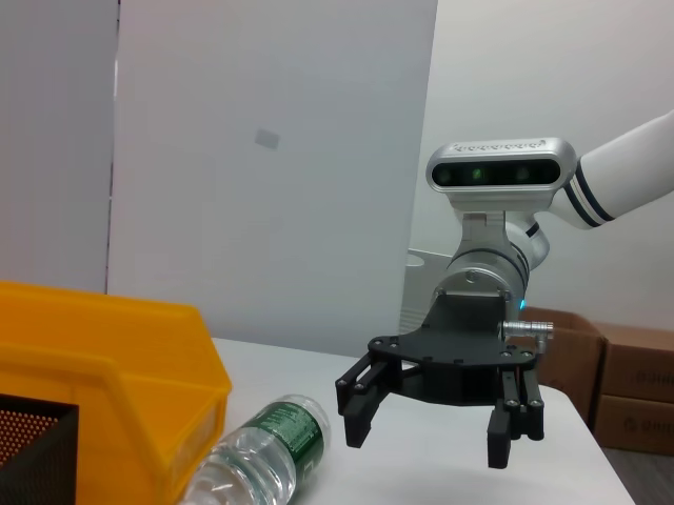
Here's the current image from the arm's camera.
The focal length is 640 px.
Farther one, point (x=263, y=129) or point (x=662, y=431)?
Point (x=662, y=431).

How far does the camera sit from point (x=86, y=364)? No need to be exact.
Approx. 0.4m.

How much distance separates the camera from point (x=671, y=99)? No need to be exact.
Approx. 2.4m.

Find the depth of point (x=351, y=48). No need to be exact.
Approx. 0.8m.

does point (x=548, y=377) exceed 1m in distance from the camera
Yes.

